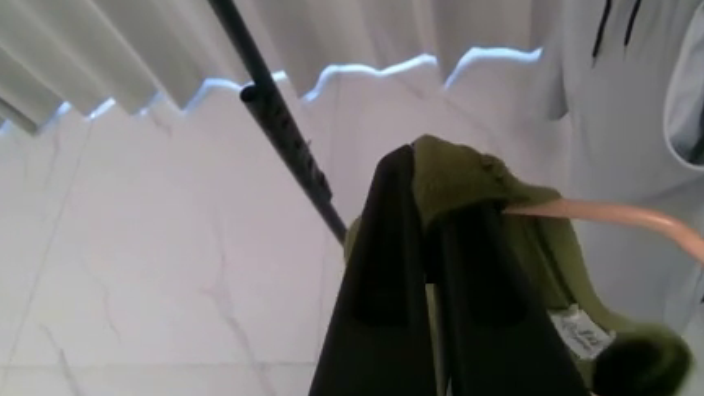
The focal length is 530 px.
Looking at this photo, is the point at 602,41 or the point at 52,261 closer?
the point at 602,41

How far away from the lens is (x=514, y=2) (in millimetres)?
1300

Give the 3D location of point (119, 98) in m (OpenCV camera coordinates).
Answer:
(-0.705, -0.305, 1.627)

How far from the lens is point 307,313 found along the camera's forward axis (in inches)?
49.81

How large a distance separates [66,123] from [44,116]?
0.064 meters

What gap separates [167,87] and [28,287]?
2.191 ft

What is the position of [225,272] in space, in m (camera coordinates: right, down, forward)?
(-0.315, 0.189, 1.362)

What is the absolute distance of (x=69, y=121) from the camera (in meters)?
1.749

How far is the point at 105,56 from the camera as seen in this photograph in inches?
58.64

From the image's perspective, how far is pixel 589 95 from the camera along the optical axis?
0.588m

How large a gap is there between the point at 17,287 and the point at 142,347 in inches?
17.96

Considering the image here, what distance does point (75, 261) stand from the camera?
1.479 metres

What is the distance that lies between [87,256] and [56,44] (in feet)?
1.900

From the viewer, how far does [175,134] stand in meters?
1.623

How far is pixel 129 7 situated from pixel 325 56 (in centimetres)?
52.8

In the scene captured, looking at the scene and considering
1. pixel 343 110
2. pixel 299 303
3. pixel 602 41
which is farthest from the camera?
pixel 343 110

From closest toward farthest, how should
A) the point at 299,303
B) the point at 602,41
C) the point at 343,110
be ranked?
the point at 602,41 < the point at 299,303 < the point at 343,110

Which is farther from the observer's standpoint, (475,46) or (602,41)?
(475,46)

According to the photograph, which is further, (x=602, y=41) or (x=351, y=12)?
(x=351, y=12)

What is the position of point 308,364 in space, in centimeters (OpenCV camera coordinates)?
(-9.2, 36.8, 119.4)

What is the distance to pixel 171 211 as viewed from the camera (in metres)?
1.490

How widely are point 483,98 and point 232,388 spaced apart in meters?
0.971

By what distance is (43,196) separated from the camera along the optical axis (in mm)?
1619
